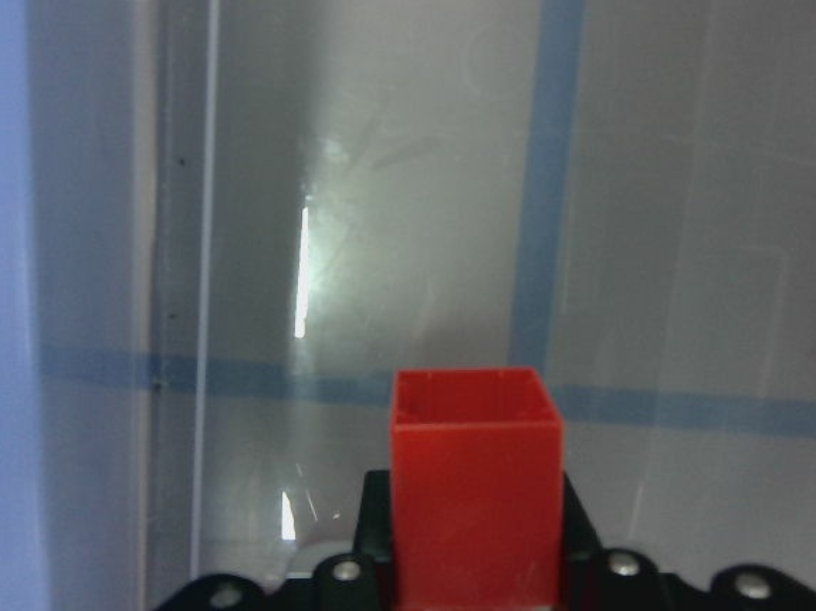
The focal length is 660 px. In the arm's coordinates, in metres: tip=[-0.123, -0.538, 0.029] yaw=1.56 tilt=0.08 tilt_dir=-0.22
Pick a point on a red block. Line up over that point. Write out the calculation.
Red block: at (476, 484)
Spot straight below the gripper: (464, 508)
Gap right in the picture ~ 0.000 m
Gap up in the picture ~ 0.023 m
Picture right, in the arm's axes = (cos(yaw), sin(yaw)) = (cos(1.56), sin(1.56)) = (0.011, 1.000)
Picture up, in the arm's axes = (-sin(yaw), cos(yaw)) = (-1.000, 0.011)
Move = gap right * picture right + gap up * picture up = 0.000 * (0.011, 1.000) + 0.023 * (-1.000, 0.011) = (-0.023, 0.000) m
New position = tip + move = (-0.123, -0.538) + (-0.023, 0.000) = (-0.146, -0.538) m
Distance to move = sqrt((-0.023)**2 + 0.000**2) = 0.023 m
Already lined up (within 0.02 m)? 0.023 >= 0.02, so no
